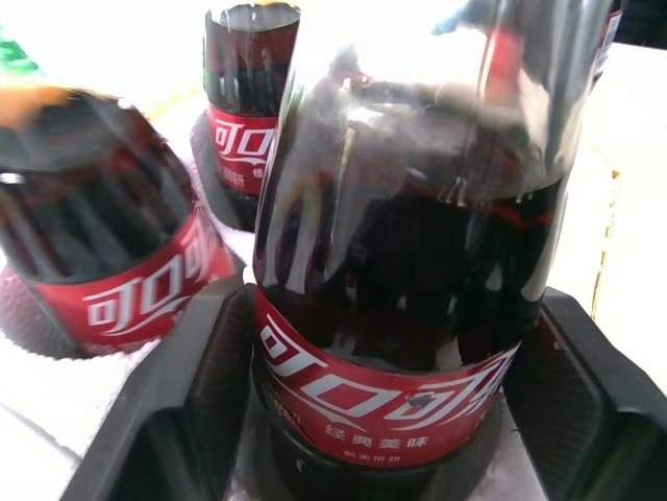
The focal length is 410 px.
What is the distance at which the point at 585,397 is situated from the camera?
61 mm

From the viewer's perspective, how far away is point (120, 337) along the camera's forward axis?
96 millimetres

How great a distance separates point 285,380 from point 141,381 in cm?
2.2

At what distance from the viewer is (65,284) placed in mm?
88

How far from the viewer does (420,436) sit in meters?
0.07

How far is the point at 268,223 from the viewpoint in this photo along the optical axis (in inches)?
2.53

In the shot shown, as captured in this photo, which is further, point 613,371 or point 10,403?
point 10,403

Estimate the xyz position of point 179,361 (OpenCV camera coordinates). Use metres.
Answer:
(-0.024, 0.017, 0.063)

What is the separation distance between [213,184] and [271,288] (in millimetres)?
114

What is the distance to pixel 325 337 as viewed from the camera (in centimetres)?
6.0

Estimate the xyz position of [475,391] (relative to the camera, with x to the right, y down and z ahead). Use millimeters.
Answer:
(23, 22, 65)

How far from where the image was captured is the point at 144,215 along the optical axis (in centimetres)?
8.7

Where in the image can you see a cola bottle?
[397, 314]

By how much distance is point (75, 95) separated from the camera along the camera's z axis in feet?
0.26

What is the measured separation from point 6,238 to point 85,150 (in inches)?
1.06

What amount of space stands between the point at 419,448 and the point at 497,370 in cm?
1.8
